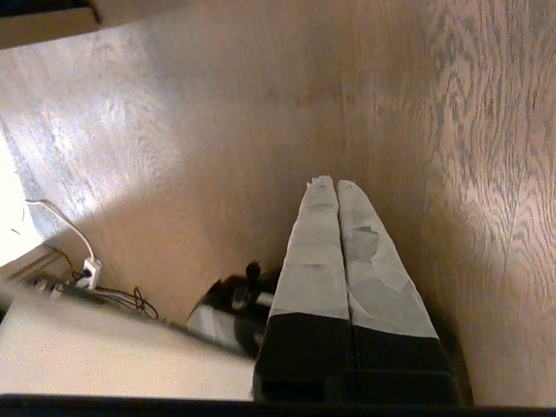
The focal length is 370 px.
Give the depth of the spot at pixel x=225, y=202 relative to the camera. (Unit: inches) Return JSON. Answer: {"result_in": 32.7}
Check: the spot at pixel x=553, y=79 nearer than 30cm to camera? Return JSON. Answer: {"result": false}
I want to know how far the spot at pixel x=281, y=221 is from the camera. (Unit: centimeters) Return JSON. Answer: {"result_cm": 76.4}
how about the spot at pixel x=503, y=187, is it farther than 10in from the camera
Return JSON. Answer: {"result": true}
